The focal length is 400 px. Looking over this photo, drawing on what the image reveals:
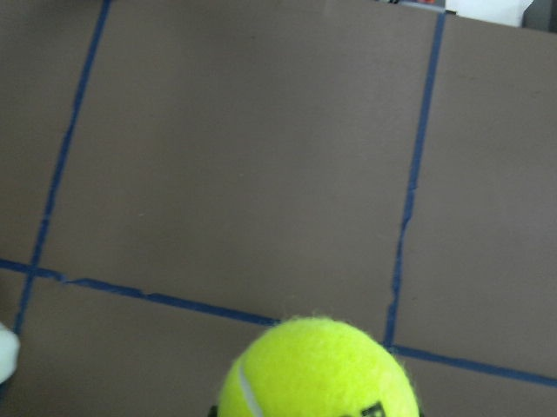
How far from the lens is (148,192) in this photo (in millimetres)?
459

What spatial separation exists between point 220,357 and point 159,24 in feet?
1.303

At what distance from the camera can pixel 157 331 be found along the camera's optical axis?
0.436m

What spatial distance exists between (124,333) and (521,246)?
0.445 meters

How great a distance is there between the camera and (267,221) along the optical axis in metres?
0.451

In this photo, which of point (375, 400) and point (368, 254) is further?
point (368, 254)

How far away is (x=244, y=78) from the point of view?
1.566ft

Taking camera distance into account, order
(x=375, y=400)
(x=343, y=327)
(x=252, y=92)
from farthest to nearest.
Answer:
(x=252, y=92), (x=343, y=327), (x=375, y=400)

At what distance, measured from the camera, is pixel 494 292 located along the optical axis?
1.426 feet

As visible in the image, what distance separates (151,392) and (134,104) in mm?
324

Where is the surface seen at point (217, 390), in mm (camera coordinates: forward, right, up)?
(426, -66, -194)

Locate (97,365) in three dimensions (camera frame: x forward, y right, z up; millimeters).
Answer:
(432, -195, -170)

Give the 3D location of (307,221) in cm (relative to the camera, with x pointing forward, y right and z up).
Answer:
(45.0, 3.1, -1.7)

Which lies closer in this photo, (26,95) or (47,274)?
(47,274)

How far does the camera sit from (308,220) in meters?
0.450

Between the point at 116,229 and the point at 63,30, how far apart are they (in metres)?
0.258

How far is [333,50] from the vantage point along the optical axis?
0.480 metres

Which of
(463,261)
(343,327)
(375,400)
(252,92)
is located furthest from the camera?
(252,92)

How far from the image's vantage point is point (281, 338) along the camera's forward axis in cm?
13.4

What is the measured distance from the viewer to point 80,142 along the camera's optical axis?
46.9cm

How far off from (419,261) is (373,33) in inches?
10.84

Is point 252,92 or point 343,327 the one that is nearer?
point 343,327

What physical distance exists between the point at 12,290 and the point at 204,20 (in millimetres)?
384
